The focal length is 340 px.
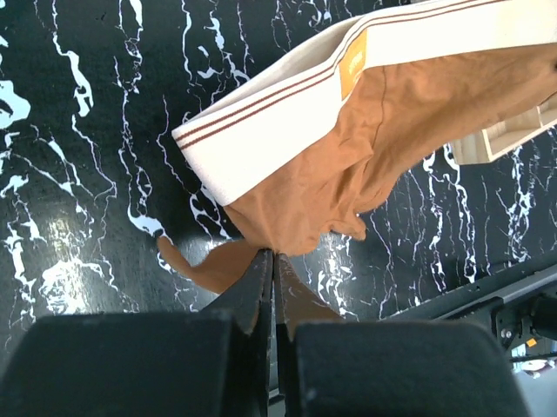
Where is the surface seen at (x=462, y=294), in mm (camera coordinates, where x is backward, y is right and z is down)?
(-477, 259, 118)

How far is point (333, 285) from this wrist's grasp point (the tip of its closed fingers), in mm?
256

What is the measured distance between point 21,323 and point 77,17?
0.254 m

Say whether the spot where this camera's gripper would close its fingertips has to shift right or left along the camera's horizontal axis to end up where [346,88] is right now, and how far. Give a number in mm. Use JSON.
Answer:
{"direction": "right", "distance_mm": 43}

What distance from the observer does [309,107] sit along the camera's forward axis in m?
0.182

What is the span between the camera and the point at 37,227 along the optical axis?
27.2 centimetres

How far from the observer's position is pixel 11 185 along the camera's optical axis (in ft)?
0.866

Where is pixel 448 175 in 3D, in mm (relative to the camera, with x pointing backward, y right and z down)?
(-452, 226, -48)

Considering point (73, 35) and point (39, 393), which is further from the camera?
point (73, 35)

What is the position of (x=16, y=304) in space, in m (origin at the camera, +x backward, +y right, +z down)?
(-0.269, -0.211, 0.075)

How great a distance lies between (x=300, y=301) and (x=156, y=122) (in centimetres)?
26.8

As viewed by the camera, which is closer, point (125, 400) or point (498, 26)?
point (125, 400)

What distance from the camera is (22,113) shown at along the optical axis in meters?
0.264

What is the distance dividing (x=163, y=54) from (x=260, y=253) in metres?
0.252

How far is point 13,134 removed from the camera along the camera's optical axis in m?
0.263

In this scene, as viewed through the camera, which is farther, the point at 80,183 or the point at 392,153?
the point at 80,183

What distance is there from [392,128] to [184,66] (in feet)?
0.641

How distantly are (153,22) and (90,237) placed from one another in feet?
0.648

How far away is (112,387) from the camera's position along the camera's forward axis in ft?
0.097

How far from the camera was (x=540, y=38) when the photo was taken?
216 millimetres

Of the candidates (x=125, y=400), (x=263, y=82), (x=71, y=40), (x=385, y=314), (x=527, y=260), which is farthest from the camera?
(x=527, y=260)

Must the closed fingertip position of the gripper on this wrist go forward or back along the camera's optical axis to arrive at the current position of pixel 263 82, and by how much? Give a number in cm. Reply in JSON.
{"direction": "forward", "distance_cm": 2.7}

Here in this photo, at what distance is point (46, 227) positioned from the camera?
27.5 cm

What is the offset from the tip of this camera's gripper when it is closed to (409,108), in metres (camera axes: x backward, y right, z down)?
(-0.098, 0.097, -0.095)

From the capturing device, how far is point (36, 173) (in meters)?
0.270

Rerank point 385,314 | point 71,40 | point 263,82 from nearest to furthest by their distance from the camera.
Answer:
point 263,82, point 71,40, point 385,314

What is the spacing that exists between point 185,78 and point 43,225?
0.175 metres
